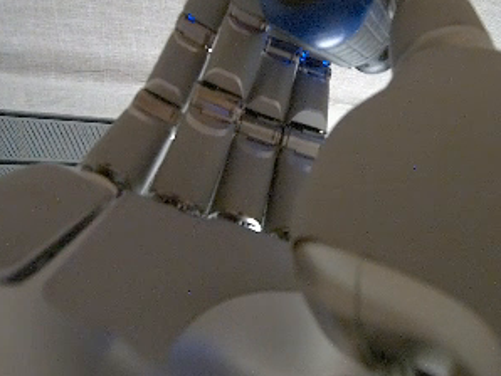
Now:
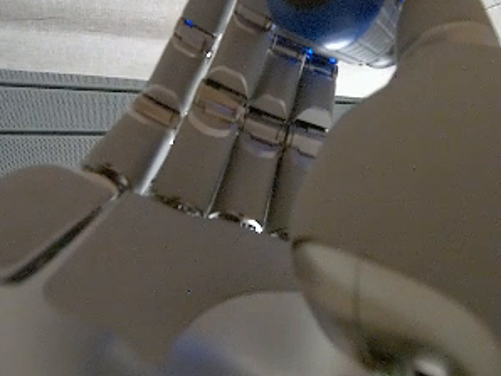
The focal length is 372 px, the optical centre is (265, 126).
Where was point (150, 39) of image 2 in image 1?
hidden
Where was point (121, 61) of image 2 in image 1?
hidden
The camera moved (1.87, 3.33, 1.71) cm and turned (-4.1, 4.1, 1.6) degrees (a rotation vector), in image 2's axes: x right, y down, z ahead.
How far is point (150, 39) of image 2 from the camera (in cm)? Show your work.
Same point in image 1: hidden, so can't triangulate
Depth ~ 66.4 cm
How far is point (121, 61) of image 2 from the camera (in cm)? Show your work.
Same point in image 1: hidden, so can't triangulate
Depth ~ 69.1 cm
